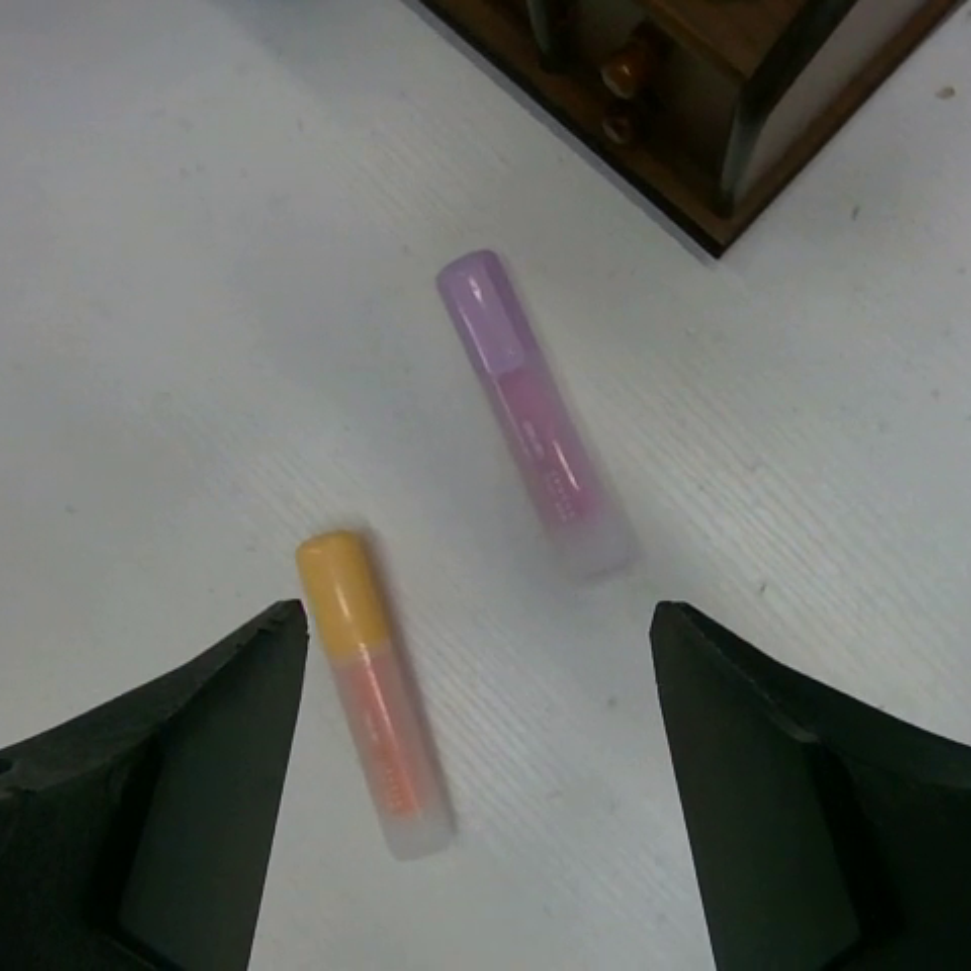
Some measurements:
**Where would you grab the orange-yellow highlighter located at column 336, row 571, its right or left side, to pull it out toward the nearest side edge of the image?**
left

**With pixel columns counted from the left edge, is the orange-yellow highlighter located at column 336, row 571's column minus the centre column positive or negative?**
negative

